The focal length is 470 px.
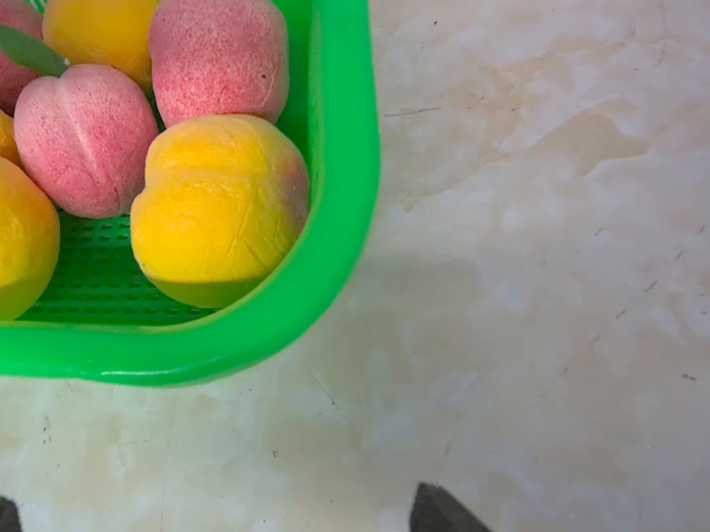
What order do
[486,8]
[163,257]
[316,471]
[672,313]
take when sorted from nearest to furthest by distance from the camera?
1. [163,257]
2. [316,471]
3. [672,313]
4. [486,8]

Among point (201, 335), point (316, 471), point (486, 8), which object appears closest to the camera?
point (201, 335)

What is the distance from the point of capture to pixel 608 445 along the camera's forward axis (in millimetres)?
203

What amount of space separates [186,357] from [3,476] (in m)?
0.16

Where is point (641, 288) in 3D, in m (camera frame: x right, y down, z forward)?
(0.105, 0.008, 0.225)

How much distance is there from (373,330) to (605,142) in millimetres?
130

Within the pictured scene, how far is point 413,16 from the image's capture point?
0.965 feet

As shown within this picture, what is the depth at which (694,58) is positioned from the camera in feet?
0.87

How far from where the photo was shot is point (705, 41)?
0.27m

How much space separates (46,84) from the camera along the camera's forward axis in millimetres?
198

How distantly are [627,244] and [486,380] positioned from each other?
0.257ft

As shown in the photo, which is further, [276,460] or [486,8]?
[486,8]

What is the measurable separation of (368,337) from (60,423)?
0.16m

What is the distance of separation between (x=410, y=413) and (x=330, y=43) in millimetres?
137

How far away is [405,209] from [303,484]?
0.413ft

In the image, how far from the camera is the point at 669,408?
207 mm

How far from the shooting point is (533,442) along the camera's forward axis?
20.3cm

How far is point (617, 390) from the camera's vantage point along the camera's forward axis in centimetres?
21.0

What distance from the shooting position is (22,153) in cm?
19.2

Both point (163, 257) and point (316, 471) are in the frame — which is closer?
point (163, 257)

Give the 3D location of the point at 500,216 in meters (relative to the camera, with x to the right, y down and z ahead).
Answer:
(0.061, -0.021, 0.240)

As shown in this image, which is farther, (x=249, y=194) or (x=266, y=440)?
(x=266, y=440)

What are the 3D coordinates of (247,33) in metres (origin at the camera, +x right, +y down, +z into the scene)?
(-0.049, -0.098, 0.208)
